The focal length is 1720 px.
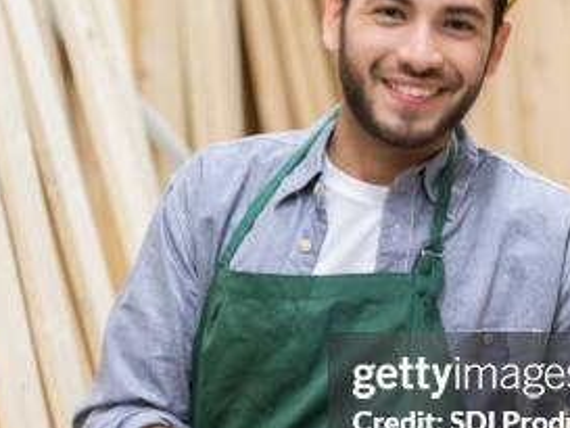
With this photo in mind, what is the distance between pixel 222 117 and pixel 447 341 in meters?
1.54

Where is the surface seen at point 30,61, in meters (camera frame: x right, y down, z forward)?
(-0.40, -0.24, 2.73)

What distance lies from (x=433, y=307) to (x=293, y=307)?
163 mm

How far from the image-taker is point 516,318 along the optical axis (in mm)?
2034

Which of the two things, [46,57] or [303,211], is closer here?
[303,211]

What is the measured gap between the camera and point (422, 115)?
2.02m

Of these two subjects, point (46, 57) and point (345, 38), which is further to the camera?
point (46, 57)

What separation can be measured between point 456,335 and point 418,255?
0.34ft

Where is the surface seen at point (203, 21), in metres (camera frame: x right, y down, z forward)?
(-0.16, -0.39, 3.47)

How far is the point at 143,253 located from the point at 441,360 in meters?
0.38

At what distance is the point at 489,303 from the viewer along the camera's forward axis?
203cm

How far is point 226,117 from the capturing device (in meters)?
3.50

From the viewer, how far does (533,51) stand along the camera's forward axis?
4140mm

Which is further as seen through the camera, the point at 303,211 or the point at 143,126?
the point at 143,126

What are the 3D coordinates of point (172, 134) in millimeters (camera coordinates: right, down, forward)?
(-217, -153, 3309)

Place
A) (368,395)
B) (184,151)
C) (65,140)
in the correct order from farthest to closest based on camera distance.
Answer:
(184,151)
(65,140)
(368,395)

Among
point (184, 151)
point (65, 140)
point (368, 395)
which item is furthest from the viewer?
point (184, 151)

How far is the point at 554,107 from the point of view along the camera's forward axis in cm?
415

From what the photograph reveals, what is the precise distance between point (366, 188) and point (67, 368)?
2.58 feet

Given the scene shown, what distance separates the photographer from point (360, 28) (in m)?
2.06

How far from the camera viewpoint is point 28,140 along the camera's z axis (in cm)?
270

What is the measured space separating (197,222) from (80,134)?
3.11 ft

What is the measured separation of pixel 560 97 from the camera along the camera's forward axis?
165 inches
